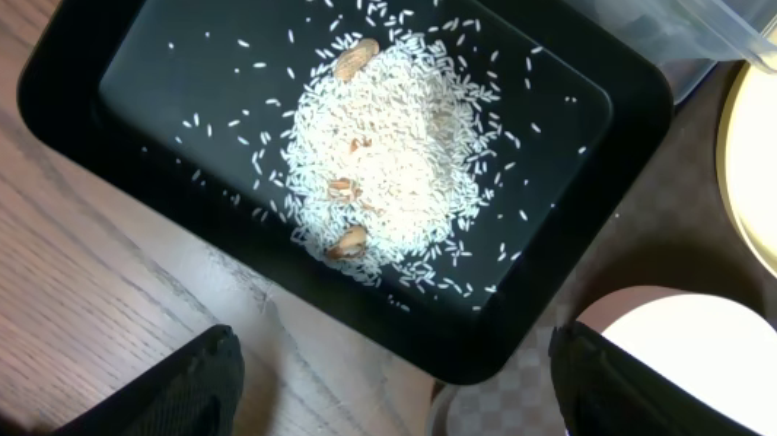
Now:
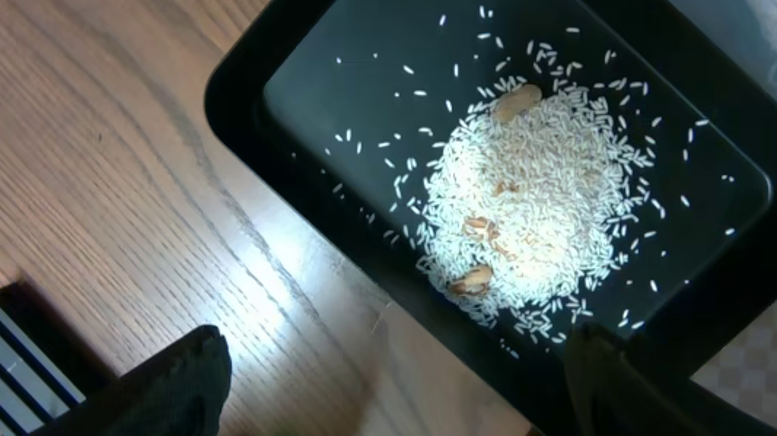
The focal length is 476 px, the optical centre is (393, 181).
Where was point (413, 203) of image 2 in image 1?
[275, 176]
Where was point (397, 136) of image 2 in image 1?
[245, 112]
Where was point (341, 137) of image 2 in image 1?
[190, 123]
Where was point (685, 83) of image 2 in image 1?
[512, 14]
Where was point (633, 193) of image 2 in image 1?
[486, 128]
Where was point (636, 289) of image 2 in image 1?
[507, 222]
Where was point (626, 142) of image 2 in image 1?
[469, 80]
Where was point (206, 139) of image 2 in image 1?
[44, 148]
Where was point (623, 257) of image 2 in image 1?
[489, 192]
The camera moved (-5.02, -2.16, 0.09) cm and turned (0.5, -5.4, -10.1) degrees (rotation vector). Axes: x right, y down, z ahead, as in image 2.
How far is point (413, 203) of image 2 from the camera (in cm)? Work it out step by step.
In image 1: (275, 176)
Lens distortion: small
Without the rotation = (275, 176) rotated by (-0.5, 5.4, 10.1) degrees = (324, 164)
Shift in x = 324 - 413 = -89 px
Pixels from centre = 324 - 393 = -69 px
Depth = (focal length * move right - pixels from centre * move ahead) / shift = (476 * (-5.02) - (-69) * 0.09) / (-89) = (-2389.52 - (-6.21)) / (-89) = -2383.31 / (-89) = 26.8 cm
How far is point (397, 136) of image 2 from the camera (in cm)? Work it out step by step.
In image 1: (245, 112)
Lens distortion: small
Without the rotation = (245, 112) rotated by (-0.5, 5.4, 10.1) degrees = (306, 97)
Shift in x = 306 - 397 = -91 px
Pixels from centre = 306 - 393 = -87 px
Depth = (focal length * move right - pixels from centre * move ahead) / shift = (476 * (-5.02) - (-87) * 0.09) / (-91) = (-2389.52 - (-7.83)) / (-91) = -2381.69 / (-91) = 26.2 cm
